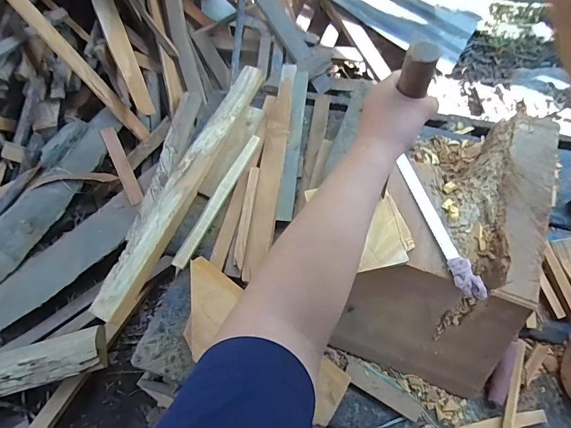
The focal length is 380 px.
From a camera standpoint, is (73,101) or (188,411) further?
(73,101)

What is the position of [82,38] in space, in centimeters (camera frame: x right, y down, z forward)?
(-74.8, -64.9, 140.6)

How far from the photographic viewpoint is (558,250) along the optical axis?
27.19 inches

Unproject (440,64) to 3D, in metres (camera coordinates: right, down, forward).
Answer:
(0.668, -0.644, 1.615)

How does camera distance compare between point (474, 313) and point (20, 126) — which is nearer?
point (474, 313)

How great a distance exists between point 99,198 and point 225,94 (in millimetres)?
800

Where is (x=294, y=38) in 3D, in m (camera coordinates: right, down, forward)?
(0.034, -0.679, 1.455)

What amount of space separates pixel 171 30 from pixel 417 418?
1.453 meters

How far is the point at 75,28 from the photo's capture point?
1389 mm

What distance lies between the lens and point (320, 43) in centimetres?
154.8

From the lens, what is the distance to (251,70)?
2.874 feet

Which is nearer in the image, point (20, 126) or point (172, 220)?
point (172, 220)

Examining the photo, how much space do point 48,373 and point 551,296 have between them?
1.248 meters

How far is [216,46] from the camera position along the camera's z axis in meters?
1.502

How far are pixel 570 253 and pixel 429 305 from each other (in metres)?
0.327

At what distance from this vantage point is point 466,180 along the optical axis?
0.648 m

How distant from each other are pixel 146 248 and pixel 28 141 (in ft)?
3.092

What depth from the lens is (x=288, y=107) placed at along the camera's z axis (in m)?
0.841

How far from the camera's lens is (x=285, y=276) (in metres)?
0.290

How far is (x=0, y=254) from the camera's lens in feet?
4.013

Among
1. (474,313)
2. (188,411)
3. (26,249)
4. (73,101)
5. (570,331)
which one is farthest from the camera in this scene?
(73,101)

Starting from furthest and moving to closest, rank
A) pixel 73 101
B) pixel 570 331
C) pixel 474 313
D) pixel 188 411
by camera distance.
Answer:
1. pixel 73 101
2. pixel 570 331
3. pixel 474 313
4. pixel 188 411

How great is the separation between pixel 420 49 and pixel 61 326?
4.303ft
